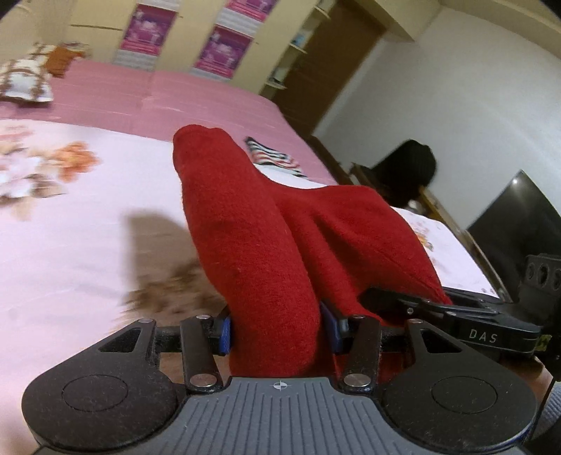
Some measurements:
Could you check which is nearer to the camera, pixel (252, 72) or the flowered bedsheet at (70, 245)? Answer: The flowered bedsheet at (70, 245).
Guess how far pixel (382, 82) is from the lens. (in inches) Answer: About 101.8 inches.
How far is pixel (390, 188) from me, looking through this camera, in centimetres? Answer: About 234.1 centimetres.
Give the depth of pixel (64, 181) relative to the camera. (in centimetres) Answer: About 25.6 centimetres.
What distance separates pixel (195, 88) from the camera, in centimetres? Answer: About 137.7 centimetres.
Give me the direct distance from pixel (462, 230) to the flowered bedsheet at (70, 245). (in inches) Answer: About 95.0 inches.
